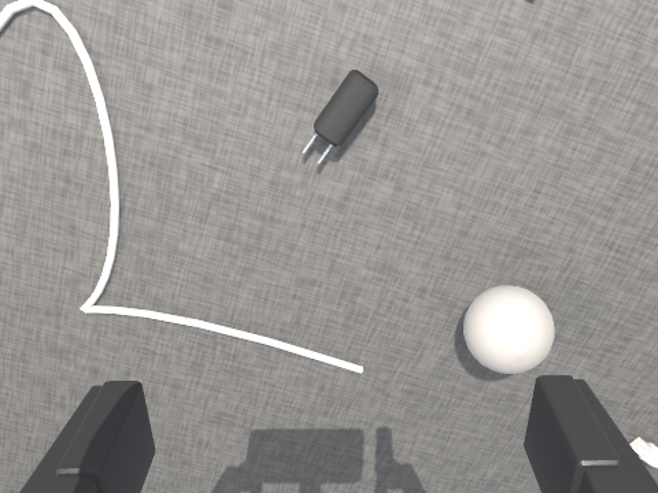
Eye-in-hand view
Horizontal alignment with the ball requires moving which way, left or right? right
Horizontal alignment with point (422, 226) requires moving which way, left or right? right
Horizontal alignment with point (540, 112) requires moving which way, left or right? right
